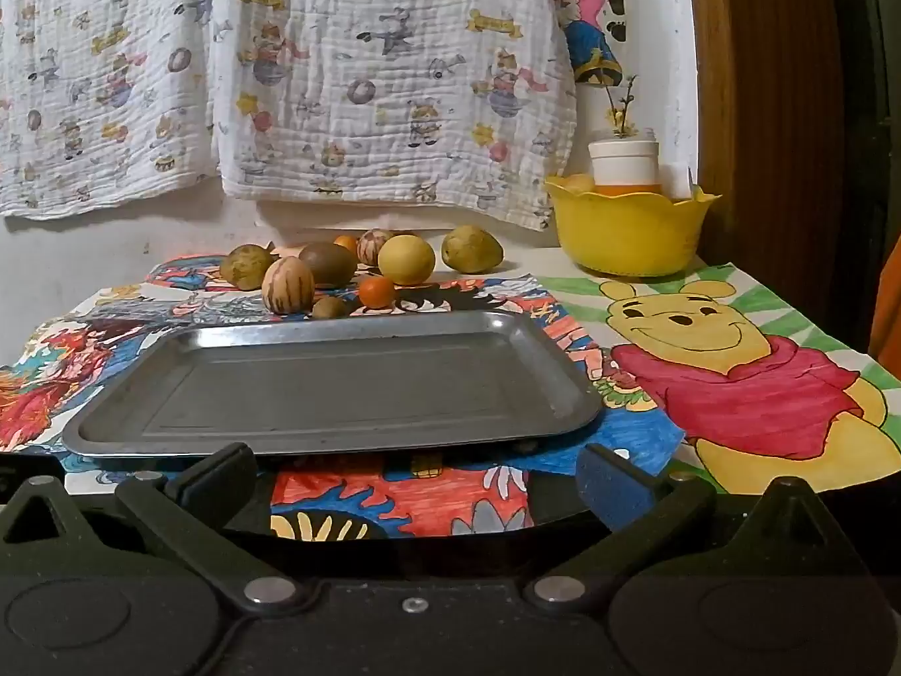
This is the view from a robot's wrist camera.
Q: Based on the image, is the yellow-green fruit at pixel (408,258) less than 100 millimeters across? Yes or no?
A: yes
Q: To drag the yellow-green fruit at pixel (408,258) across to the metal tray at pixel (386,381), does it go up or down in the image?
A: down
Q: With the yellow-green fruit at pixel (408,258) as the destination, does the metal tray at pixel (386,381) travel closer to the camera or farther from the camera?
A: farther
